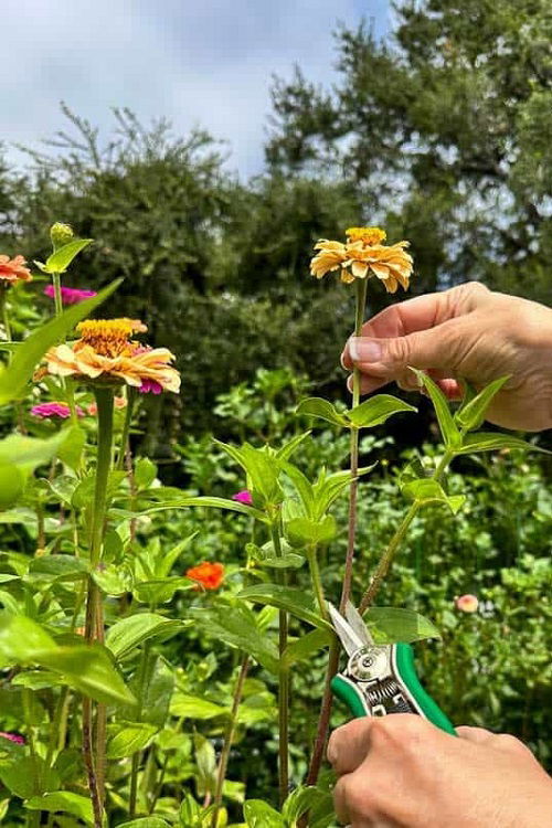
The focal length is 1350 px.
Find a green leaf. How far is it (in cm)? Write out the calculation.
Pixel: (207, 503)
Endpoints: (128, 512), (265, 515)
Size in pixels = sqrt((265 - 128)**2 + (515 - 512)**2) = 137 px
True size ~ 8.2 cm
Distance = focal length * true size / size in pixels = 1350 * 8.2 / 137 = 80.8 cm
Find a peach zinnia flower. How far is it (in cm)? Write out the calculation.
Pixel: (113, 356)
Endpoints: (51, 348), (177, 371)
Size in pixels = sqrt((177 - 51)**2 + (371 - 348)**2) = 128 px
True size ~ 7.2 cm
Distance = focal length * true size / size in pixels = 1350 * 7.2 / 128 = 75.9 cm
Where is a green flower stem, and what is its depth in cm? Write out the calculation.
Pixel: (356, 455)
Endpoints: (342, 611), (362, 279)
Size in pixels = sqrt((362 - 342)**2 + (611 - 279)**2) = 333 px
True size ~ 20.4 cm
Distance = focal length * true size / size in pixels = 1350 * 20.4 / 333 = 82.7 cm
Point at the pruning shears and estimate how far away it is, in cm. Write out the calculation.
Pixel: (380, 675)
Endpoints: (328, 604), (452, 734)
Size in pixels = sqrt((452 - 328)**2 + (734 - 604)**2) = 180 px
True size ~ 10.5 cm
Distance = focal length * true size / size in pixels = 1350 * 10.5 / 180 = 78.8 cm
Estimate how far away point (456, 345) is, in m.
0.944
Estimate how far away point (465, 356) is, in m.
0.949
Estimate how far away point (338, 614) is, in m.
0.812
